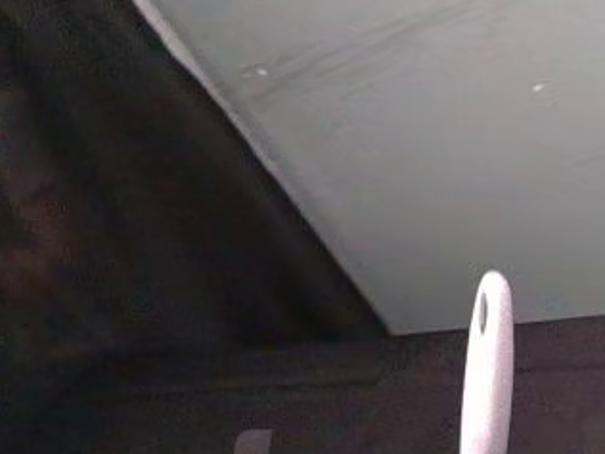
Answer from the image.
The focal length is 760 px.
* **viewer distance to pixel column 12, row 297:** 93.0 cm
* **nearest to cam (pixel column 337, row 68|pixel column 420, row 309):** pixel column 337, row 68
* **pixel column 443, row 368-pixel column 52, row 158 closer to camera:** pixel column 443, row 368
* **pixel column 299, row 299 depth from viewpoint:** 102.7 cm
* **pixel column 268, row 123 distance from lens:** 96.1 cm
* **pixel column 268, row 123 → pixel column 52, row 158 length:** 26.2 cm
